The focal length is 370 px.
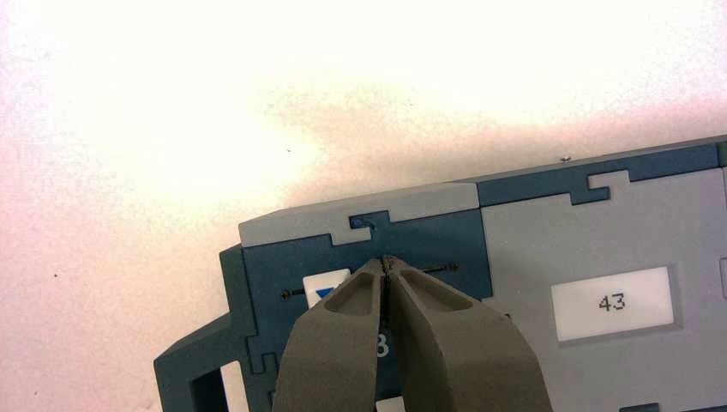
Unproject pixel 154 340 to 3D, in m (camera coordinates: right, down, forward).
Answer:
(-0.137, 0.091, 0.240)

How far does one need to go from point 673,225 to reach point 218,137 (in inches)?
9.49

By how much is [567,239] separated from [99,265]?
27.3 cm

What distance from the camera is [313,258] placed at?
0.151m

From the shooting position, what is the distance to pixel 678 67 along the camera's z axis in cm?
22.6

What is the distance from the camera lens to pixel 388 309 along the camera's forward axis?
12.7 cm

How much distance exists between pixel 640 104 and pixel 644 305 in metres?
0.142

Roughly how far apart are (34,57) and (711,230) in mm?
377

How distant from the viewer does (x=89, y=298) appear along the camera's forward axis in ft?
0.783

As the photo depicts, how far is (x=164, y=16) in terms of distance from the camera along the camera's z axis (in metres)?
0.228

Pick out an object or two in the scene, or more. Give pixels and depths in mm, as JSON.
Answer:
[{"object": "small display", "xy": [611, 302], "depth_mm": 152}]

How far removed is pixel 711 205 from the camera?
15.0 cm

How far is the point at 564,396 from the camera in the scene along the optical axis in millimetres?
154

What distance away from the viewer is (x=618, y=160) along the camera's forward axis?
149 mm

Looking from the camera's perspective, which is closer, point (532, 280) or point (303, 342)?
point (303, 342)

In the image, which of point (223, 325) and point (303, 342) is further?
point (223, 325)

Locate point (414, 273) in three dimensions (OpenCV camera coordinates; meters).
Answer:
(0.017, 0.022, 0.115)

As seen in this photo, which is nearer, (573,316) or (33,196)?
(573,316)
